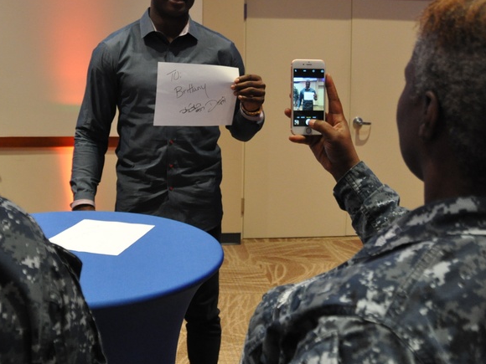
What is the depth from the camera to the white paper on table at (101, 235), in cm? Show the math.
Edge pixels: (49, 239), (153, 225)
Actual span across the line of sight ~ 27.9 cm
Span in pixels = sqrt((153 - 49)**2 + (239 - 225)**2) = 105 px
Focal length ~ 550 px
Depth = focal length * actual span / span in pixels = 550 * 27.9 / 105 = 146.1 cm
